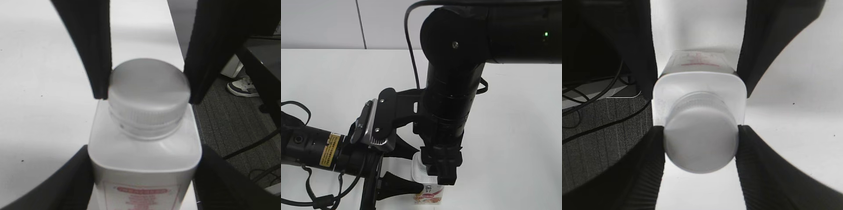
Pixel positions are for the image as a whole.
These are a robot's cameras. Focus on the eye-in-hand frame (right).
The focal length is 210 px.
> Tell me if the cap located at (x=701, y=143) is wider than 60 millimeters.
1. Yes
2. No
2. No
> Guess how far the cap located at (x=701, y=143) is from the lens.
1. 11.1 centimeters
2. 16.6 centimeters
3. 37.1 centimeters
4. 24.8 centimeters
1. 11.1 centimeters
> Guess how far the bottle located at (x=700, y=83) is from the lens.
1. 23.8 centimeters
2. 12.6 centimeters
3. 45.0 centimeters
2. 12.6 centimeters
